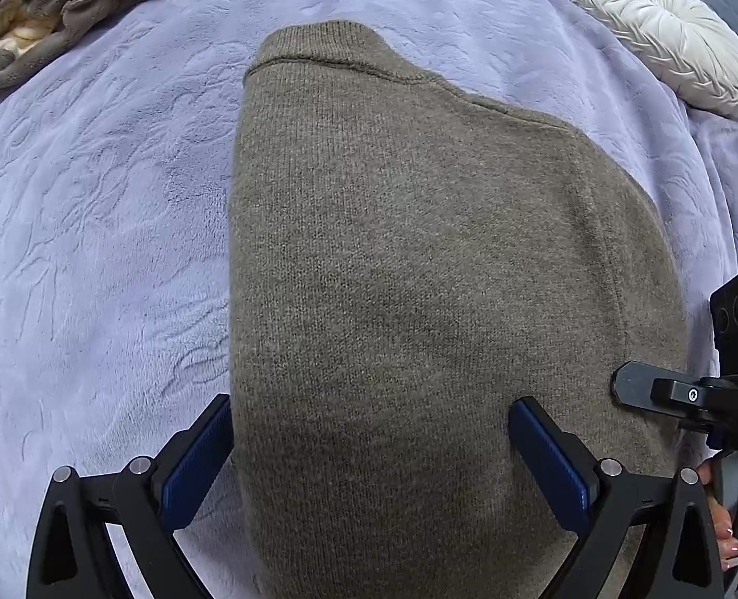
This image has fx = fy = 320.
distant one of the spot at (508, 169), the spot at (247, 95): spot at (508, 169)
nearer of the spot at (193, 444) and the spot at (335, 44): spot at (193, 444)
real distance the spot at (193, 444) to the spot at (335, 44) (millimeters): 164
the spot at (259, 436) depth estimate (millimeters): 79
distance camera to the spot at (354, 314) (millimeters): 94
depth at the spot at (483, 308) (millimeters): 109
